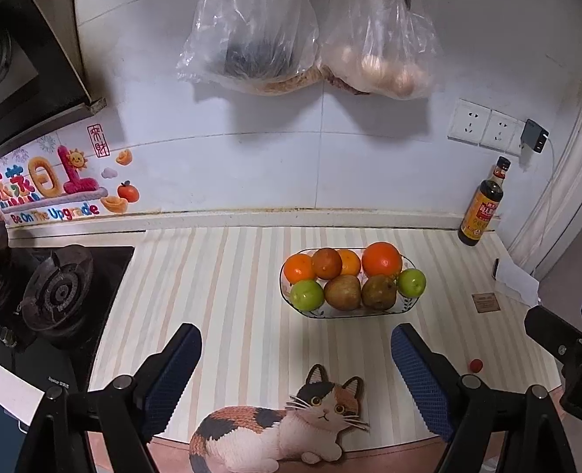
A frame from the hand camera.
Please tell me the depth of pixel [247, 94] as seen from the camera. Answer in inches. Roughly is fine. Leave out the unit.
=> 16
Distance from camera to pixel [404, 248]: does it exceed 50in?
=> No.
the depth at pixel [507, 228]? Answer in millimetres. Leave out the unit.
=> 608
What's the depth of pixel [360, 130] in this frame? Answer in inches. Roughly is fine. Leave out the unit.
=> 18
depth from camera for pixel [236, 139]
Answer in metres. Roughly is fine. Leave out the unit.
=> 0.48
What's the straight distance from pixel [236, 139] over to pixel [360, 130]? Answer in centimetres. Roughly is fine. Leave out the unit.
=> 23
